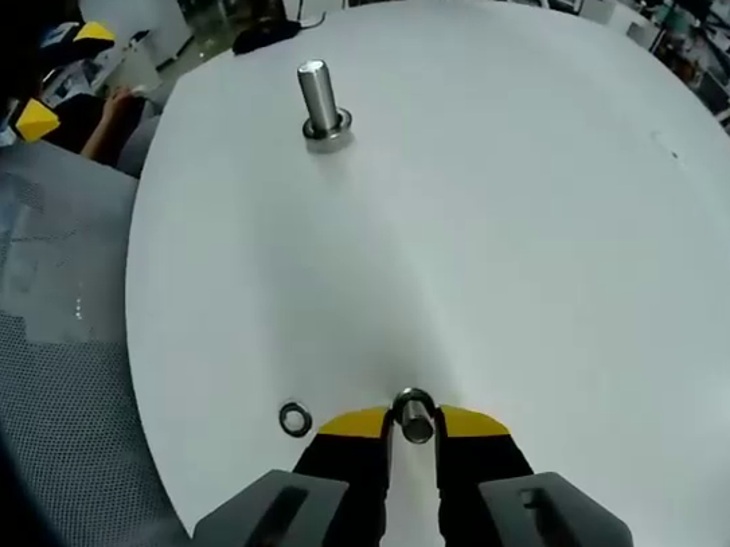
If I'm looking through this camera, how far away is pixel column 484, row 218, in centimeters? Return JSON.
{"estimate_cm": 15.4}
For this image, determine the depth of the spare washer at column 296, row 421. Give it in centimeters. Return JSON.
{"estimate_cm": 12.9}
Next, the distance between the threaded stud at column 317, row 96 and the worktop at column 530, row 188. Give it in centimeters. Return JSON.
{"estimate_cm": 14.9}
